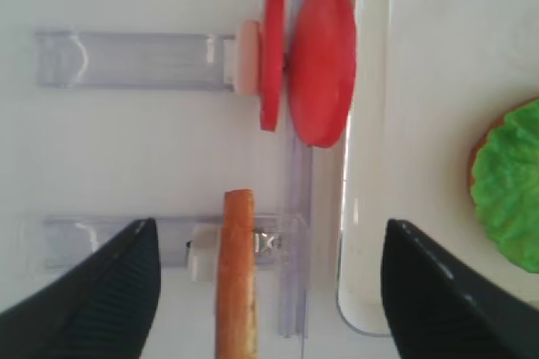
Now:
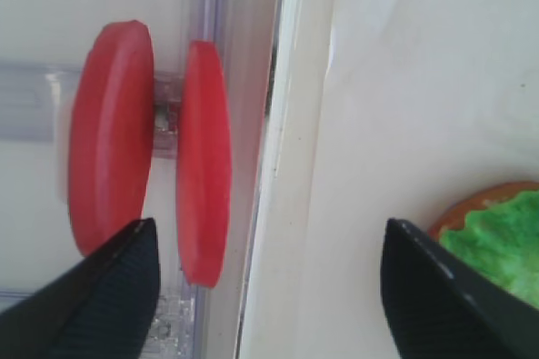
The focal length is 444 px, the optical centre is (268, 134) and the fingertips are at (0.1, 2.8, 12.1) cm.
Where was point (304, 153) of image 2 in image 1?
[376, 86]
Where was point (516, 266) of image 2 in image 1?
out of view
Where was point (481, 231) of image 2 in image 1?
[518, 124]
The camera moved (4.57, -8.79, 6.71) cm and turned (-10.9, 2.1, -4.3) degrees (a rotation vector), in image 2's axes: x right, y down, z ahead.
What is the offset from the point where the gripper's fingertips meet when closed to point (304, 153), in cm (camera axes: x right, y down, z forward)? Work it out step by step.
Match in image 1: (376, 86)
Lens distortion: small
Corrected for the turn = (376, 86) rotated by (10.9, -2.1, 4.3) degrees = (369, 7)
Shift in y = 7 - 153 = -146 px
Pixels from centre = 7 - 134 = -127 px
Depth = (focal length · move down - pixels from centre · move ahead) / shift = (444 · (-8.79) - (-127) · 6.71) / (-146) = (-3902.76 - (-852.17)) / (-146) = -3050.59 / (-146) = 20.9 cm
Right of the camera = (x - centre x) · depth / focal length = (304 - 268) · 20.9 / 444 = 1.7 cm
Down from the camera = (y - centre y) · depth / focal length = (153 - 134) · 20.9 / 444 = 0.9 cm
Offset = (right, down, depth) - fingertips = (1.7, 0.9, 20.9) - (0.1, 2.8, 12.1) = (1.6, -1.9, 8.8) cm
Between the fingers? no
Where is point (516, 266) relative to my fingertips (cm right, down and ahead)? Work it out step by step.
Match in image 1: out of view, so can't triangulate
Depth ≈ 21.1 cm
Right of the camera = (x - centre x) · depth / focal length = (516 - 268) · 21.1 / 444 = 11.8 cm
Down from the camera = (y - centre y) · depth / focal length = (266 - 134) · 21.1 / 444 = 6.3 cm
Offset = (right, down, depth) - fingertips = (11.8, 6.3, 21.1) - (0.1, 2.8, 12.1) = (11.7, 3.5, 9.0) cm
Between the fingers? no
